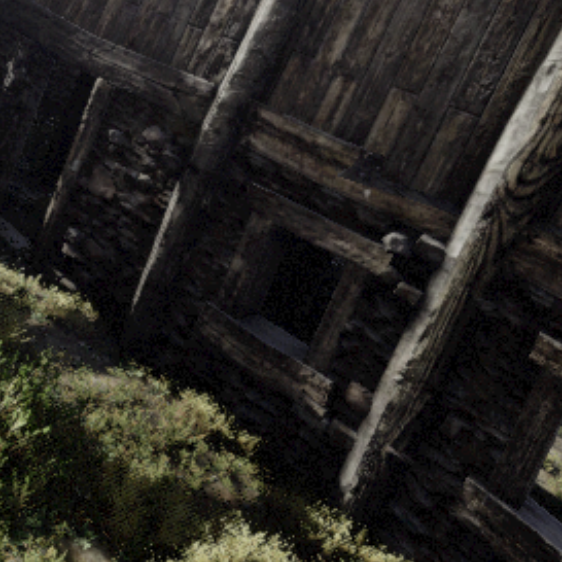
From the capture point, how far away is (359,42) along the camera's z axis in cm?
552

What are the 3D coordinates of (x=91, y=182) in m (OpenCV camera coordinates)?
(-2.03, -1.06, 6.72)

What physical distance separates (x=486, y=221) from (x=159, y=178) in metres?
3.01

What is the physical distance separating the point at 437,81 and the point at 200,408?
3.30m

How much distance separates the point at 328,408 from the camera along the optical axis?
18.1 ft

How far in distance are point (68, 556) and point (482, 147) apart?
3941 millimetres

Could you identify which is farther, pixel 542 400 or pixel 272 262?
pixel 272 262

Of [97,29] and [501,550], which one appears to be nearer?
[501,550]

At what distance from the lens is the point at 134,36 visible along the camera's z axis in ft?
21.8

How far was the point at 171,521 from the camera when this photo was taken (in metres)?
4.36

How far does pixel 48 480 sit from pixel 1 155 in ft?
15.8

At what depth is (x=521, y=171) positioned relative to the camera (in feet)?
16.0

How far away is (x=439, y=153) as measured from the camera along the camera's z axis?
528cm

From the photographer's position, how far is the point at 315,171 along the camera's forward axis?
222 inches

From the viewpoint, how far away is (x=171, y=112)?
6277mm

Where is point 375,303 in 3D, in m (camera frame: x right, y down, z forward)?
(0.68, 0.15, 5.43)

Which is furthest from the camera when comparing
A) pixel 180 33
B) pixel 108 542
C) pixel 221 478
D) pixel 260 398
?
pixel 180 33

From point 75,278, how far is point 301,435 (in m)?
2.89

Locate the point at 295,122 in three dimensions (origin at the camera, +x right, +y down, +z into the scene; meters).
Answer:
(0.09, -1.37, 5.69)

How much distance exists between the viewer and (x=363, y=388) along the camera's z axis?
5.39m

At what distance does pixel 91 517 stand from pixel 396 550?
7.29ft

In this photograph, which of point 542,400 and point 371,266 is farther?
point 371,266

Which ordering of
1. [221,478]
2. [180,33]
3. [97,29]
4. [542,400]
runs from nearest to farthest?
[542,400]
[221,478]
[180,33]
[97,29]
